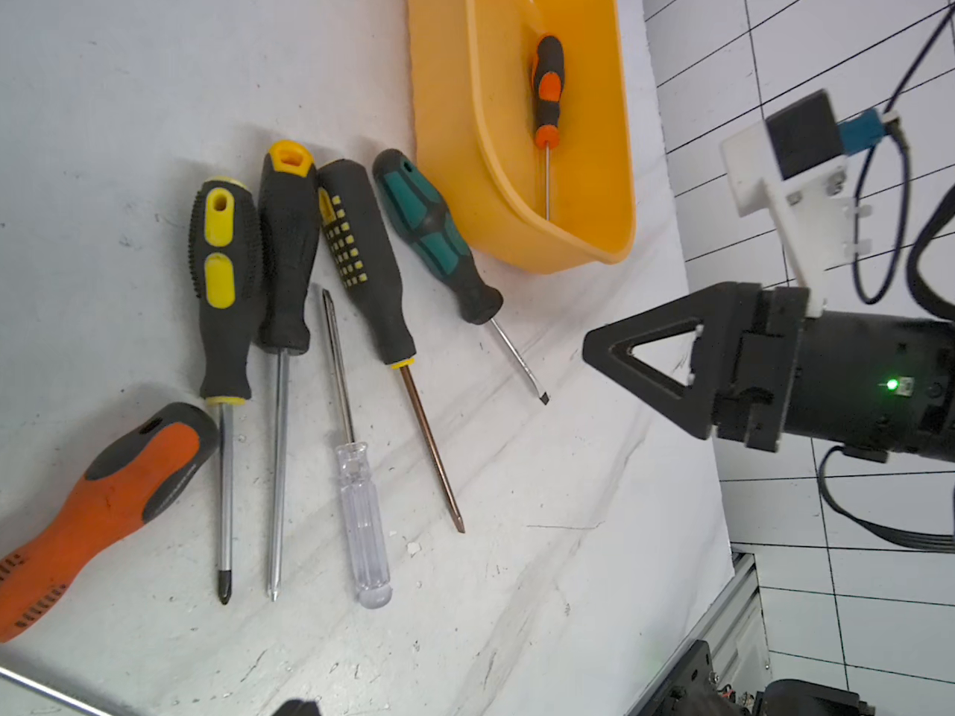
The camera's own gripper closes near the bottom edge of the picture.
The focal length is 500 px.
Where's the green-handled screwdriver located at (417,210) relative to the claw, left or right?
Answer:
left
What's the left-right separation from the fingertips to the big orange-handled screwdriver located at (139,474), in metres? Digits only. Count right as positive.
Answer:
-0.113
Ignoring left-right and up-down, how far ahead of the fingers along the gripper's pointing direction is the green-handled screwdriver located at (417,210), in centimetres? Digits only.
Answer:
21.9
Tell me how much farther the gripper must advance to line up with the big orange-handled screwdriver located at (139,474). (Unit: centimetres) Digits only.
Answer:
7.8
